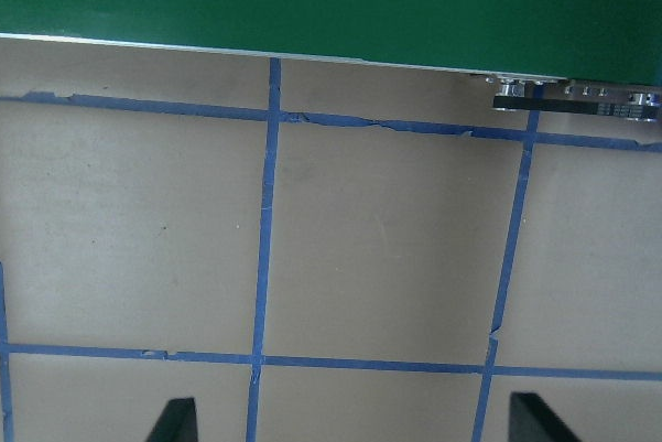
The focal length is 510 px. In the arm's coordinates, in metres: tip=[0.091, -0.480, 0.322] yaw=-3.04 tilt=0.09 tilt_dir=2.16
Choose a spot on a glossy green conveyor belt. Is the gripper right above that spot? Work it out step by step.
Glossy green conveyor belt: at (575, 17)
Going straight down, the gripper lands at: (310, 222)
Gap right in the image ≈ 0.198 m
Gap up in the image ≈ 0.167 m
Image right, in the arm's axes = (cos(yaw), sin(yaw)) = (cos(-3.04), sin(-3.04)) = (-0.995, -0.101)
Image up, in the arm's axes = (-sin(yaw), cos(yaw)) = (0.101, -0.995)
Move = gap right × image right + gap up × image up = 0.198 × (-0.995, -0.101) + 0.167 × (0.101, -0.995) = (-0.180, -0.186) m
Target = tip + move = (0.091, -0.480) + (-0.180, -0.186) = (-0.089, -0.666) m
Distance to move = √((-0.180)² + (-0.186)²) = 0.259 m
Lined up (within 0.02 m)? 0.259 ≥ 0.02, so no
